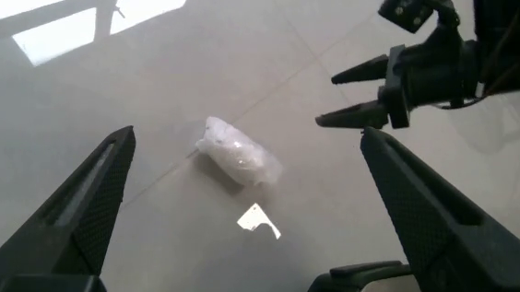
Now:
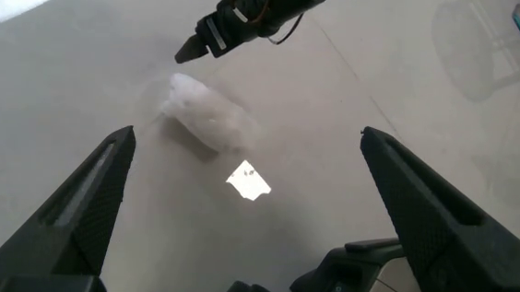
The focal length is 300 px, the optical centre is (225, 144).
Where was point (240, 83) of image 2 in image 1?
[264, 126]
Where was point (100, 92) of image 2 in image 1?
[147, 129]
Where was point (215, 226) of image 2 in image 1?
[238, 254]
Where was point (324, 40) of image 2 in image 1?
[338, 92]
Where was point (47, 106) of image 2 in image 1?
[103, 138]
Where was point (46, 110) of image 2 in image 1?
[102, 141]
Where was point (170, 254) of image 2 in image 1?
[196, 277]
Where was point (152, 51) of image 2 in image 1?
[191, 96]
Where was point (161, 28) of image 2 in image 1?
[200, 78]
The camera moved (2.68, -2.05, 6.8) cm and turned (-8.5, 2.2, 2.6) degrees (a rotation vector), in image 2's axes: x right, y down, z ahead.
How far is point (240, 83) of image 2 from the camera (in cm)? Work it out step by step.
Same point in image 1: (264, 126)
Lens distortion: small
Without the rotation = (264, 126) rotated by (8.5, -2.2, -2.6) degrees = (251, 79)
Parallax in x = 251 − 240 = 11 px
Pixels from centre = 251 − 225 = 26 px
Depth = (focal length × move right − pixels from centre × move ahead) / parallax = (300 × 2.68 − 26 × 6.8) / 11 = (804 − 176.8) / 11 = 627.2 / 11 = 57.0 cm
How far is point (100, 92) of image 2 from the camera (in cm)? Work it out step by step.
Same point in image 1: (147, 129)
Lens distortion: small
Without the rotation = (147, 129) rotated by (8.5, -2.2, -2.6) degrees = (131, 87)
Parallax in x = 131 − 100 = 31 px
Pixels from centre = 131 − 225 = -94 px
Depth = (focal length × move right − pixels from centre × move ahead) / parallax = (300 × 2.68 − (-94) × 6.8) / 31 = (804 − (-639.2)) / 31 = 1443.2 / 31 = 46.6 cm
